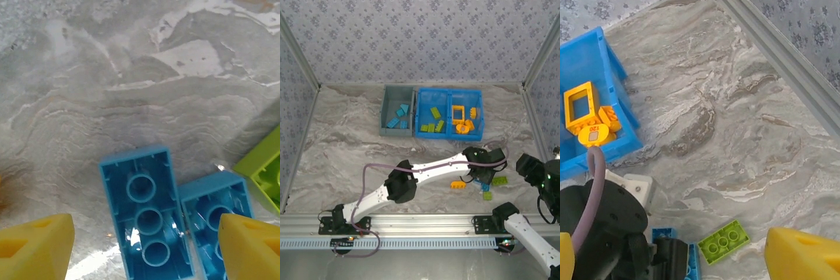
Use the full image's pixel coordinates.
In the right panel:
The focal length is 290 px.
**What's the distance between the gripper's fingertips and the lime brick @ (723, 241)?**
Roughly 32.2 centimetres.

